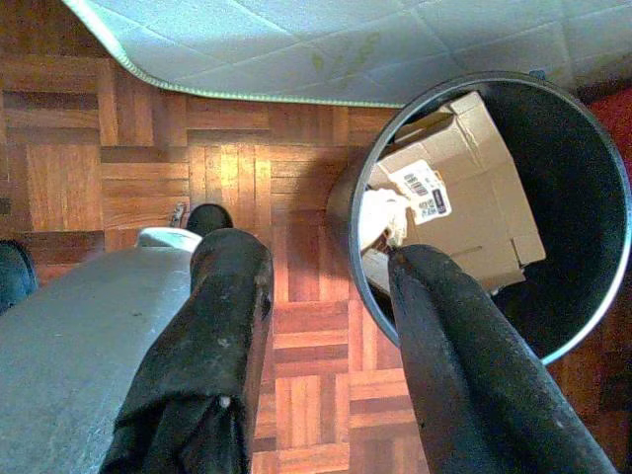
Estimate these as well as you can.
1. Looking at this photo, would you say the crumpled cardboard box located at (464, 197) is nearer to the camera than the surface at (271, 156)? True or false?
true
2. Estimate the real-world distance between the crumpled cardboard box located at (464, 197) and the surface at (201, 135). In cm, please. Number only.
38.6
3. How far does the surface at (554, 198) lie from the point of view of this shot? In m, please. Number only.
0.446
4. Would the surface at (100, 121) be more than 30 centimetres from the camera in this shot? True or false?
true
